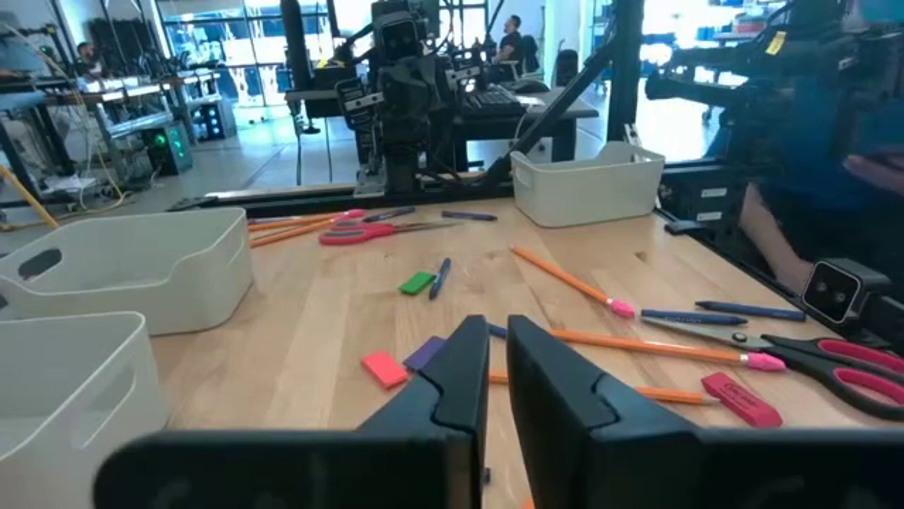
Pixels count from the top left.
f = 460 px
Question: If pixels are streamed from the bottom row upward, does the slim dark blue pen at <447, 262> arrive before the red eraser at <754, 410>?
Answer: no

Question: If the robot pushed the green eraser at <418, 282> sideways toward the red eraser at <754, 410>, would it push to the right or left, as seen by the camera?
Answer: right

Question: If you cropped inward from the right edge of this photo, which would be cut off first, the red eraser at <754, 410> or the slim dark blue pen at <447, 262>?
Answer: the red eraser

